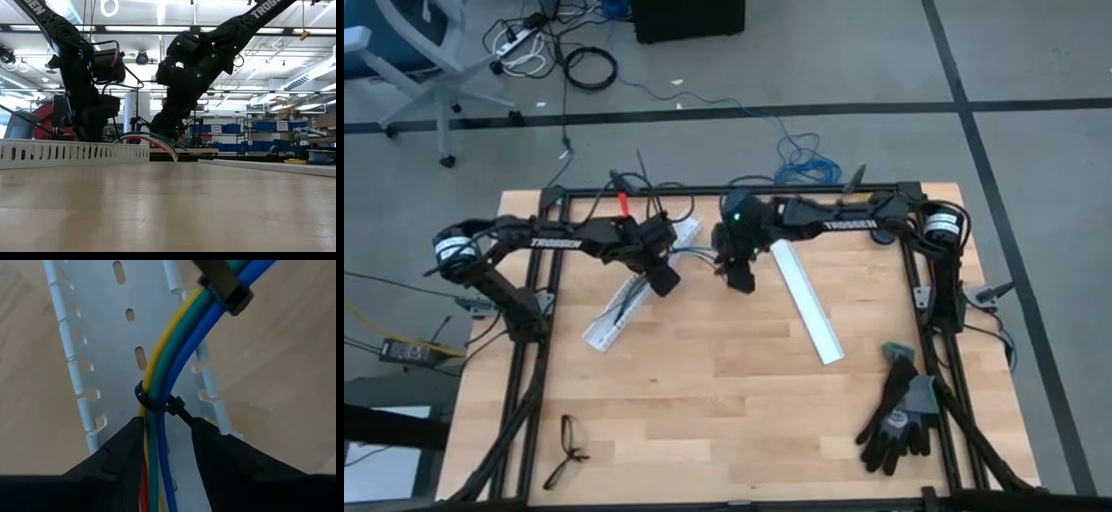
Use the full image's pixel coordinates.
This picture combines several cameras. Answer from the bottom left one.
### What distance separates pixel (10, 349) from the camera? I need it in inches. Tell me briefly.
Along the camera's viewing axis, pixel (10, 349) is 4 inches out.

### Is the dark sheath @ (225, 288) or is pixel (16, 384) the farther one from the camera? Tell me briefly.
Given the dark sheath @ (225, 288) and pixel (16, 384), the farther one from the lens is pixel (16, 384).

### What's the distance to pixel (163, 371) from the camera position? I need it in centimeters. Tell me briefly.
In this image, the depth of pixel (163, 371) is roughly 8 centimeters.

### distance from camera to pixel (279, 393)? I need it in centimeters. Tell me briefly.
Measured from the camera, pixel (279, 393) is 12 centimeters away.

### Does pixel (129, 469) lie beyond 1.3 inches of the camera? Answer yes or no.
yes

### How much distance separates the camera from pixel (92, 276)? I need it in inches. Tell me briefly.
Pixel (92, 276) has a depth from the camera of 4 inches.

